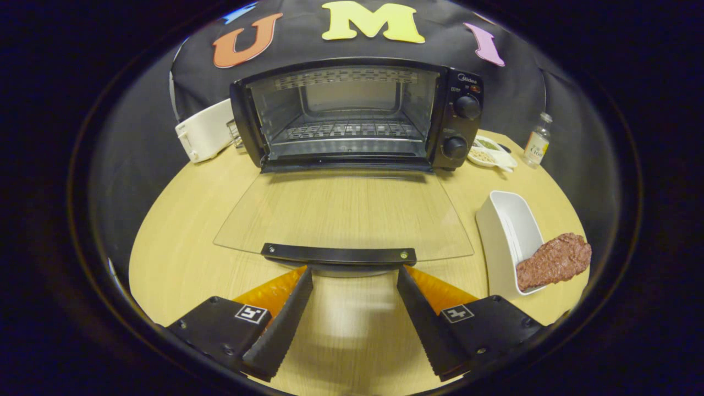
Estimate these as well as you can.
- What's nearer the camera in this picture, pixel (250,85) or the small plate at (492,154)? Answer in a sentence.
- Comparing pixel (250,85) with the small plate at (492,154), the nearer to the camera is pixel (250,85).
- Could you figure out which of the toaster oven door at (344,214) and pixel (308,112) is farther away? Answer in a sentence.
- From the camera's viewpoint, the farther of the toaster oven door at (344,214) and pixel (308,112) is pixel (308,112).
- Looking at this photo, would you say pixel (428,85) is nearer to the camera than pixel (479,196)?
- Yes.
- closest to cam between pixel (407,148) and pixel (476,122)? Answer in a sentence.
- Between pixel (407,148) and pixel (476,122), the lens is nearest to pixel (476,122).
